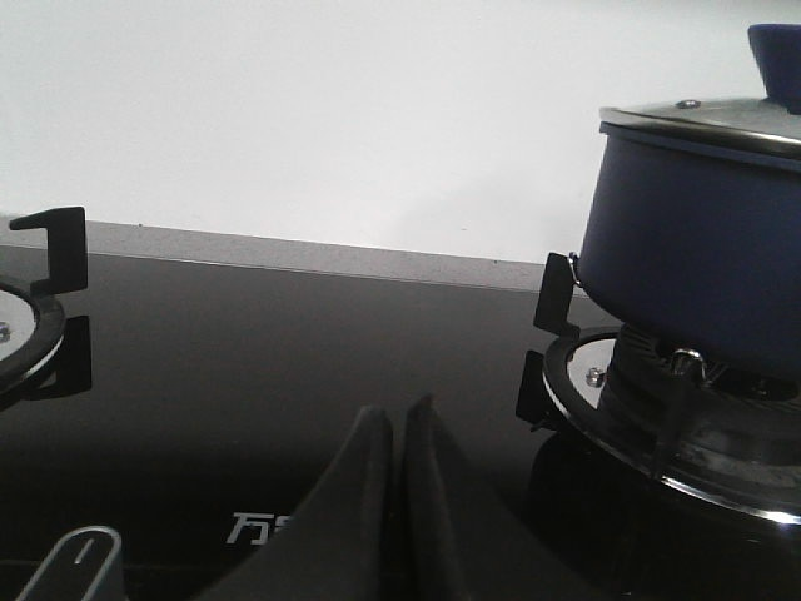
To lose sight of the lid knob as quickly as possible by panning, which way should the camera go, right or left? Answer in JSON. -> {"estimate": "left"}
Hit the lid knob from its left side, as seen in the image: would it move toward the picture's middle? Answer in JSON. -> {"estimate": "no"}
Dragging the pot near <691, 253> to the left in the image: toward the centre or away from the centre? Answer in JSON. -> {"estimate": "toward the centre"}
